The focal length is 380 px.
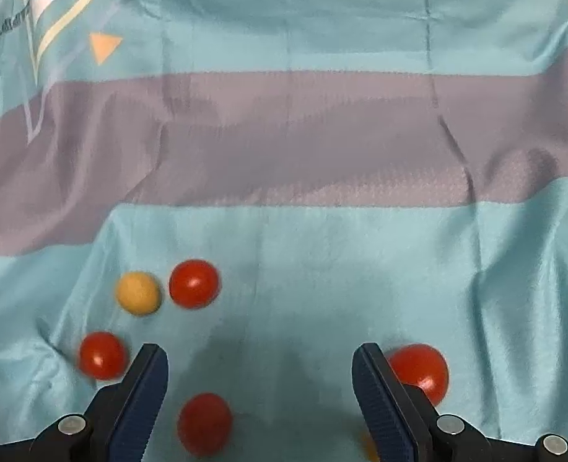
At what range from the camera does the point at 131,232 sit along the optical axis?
239 millimetres

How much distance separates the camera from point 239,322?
8.16 inches

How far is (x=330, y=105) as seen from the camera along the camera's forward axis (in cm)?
30.7

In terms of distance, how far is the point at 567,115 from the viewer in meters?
0.22

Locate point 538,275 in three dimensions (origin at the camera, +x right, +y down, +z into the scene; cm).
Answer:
(12.7, 2.0, 15.9)

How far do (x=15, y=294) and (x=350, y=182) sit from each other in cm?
26.5

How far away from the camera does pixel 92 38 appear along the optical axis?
0.30 m

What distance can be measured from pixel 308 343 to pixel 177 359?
0.236 ft

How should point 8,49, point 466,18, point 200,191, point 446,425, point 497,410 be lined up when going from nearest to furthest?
1. point 446,425
2. point 497,410
3. point 200,191
4. point 466,18
5. point 8,49

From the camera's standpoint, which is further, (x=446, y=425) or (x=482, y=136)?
(x=482, y=136)

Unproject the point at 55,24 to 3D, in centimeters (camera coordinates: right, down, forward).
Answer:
(-21.4, -20.2, 28.0)

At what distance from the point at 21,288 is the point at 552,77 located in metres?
0.48

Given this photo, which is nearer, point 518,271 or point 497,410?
point 497,410

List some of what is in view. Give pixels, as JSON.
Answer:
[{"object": "small orange fruit", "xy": [369, 446]}]

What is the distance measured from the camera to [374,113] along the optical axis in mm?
292

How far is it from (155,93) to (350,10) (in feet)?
0.63

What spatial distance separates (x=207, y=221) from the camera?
0.762 feet

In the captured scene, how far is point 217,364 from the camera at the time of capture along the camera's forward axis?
0.625 feet
